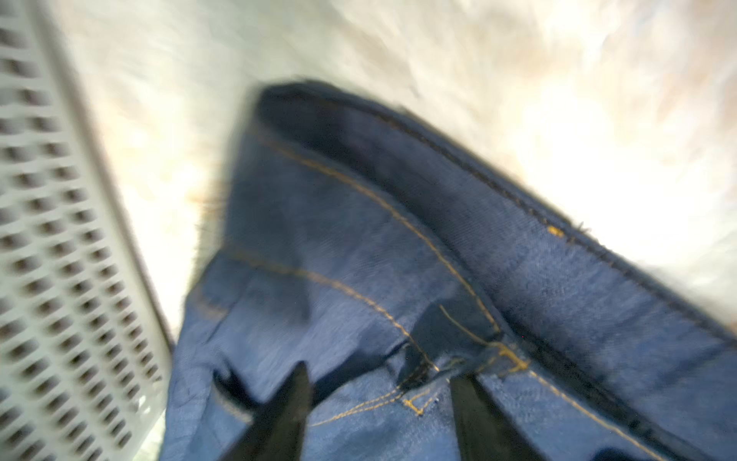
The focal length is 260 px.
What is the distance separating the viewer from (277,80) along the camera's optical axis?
99 mm

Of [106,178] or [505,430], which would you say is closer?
[505,430]

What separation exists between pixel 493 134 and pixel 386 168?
38mm

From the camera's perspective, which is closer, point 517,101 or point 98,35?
point 517,101

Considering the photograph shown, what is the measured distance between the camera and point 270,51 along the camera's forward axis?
0.313 feet

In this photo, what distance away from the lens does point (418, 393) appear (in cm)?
11.6

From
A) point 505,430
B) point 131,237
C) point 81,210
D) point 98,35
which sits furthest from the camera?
point 131,237

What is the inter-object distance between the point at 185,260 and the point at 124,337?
0.058 m

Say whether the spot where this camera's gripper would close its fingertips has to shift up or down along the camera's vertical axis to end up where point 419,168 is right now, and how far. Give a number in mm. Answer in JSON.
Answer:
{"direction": "up", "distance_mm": 71}

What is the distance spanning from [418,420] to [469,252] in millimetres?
81

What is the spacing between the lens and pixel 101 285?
0.142 metres

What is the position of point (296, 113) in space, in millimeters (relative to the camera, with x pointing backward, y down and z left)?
(-101, -42, 30)

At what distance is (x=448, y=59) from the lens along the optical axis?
0.081m

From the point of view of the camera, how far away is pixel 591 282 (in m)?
0.091

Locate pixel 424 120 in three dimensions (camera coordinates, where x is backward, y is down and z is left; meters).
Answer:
(-0.089, -0.035, -0.018)

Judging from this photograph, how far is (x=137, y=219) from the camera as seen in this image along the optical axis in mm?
148

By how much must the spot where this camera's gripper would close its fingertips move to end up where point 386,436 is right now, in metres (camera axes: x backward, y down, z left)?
(-0.037, 0.049, -0.006)

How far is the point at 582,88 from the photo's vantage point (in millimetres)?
74

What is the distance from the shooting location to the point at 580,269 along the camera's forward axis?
0.091 m

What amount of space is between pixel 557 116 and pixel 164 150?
0.164 m

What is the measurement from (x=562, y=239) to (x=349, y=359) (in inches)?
4.00

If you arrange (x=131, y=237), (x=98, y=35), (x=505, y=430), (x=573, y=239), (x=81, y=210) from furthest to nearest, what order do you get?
(x=131, y=237) → (x=81, y=210) → (x=98, y=35) → (x=573, y=239) → (x=505, y=430)

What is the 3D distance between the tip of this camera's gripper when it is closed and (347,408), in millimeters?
52

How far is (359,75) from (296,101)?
0.027m

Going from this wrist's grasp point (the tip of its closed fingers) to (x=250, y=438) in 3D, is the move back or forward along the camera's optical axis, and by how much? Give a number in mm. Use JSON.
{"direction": "back", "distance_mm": 31}

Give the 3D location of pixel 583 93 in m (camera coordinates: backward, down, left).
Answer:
(-0.075, -0.036, -0.061)

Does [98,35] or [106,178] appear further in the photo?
[106,178]
